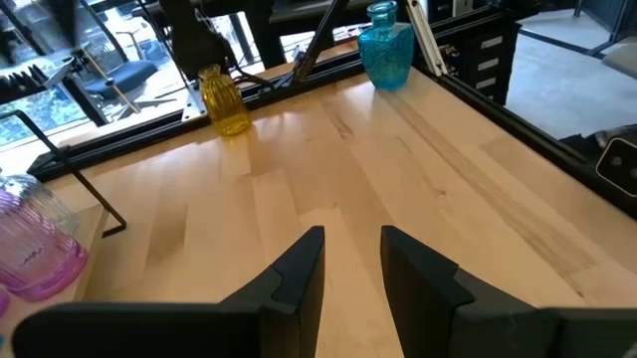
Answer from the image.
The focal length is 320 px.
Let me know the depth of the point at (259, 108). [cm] about 59.6 centimeters
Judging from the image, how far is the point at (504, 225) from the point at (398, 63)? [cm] about 31.3 centimeters
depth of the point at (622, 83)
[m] about 1.673 meters
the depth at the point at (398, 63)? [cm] about 51.2 centimeters
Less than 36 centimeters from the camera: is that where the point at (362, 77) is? no
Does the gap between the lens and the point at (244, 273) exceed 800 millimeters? no
